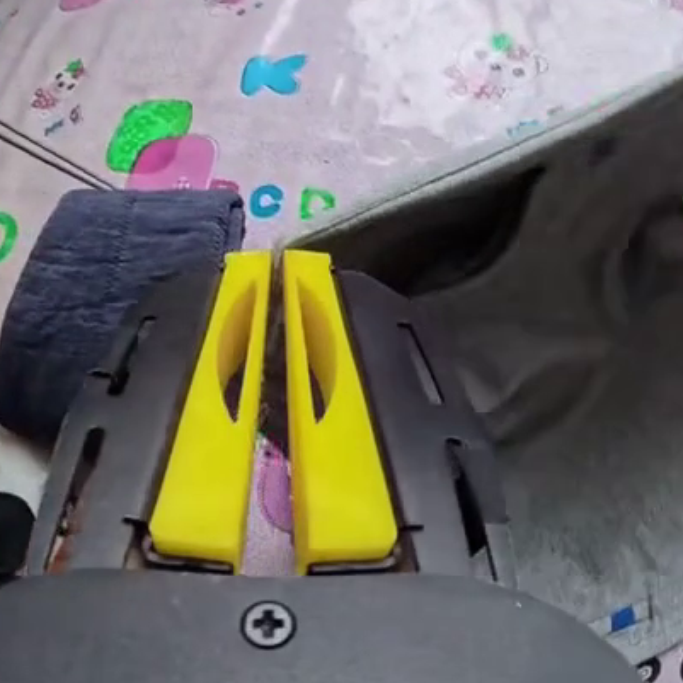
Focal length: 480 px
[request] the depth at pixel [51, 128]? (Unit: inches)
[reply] 20.9 inches
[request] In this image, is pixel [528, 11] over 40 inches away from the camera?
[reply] no
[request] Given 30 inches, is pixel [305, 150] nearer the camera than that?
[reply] yes
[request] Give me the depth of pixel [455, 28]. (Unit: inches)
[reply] 17.9 inches
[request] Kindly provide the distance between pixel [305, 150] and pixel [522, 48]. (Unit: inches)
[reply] 10.4 inches
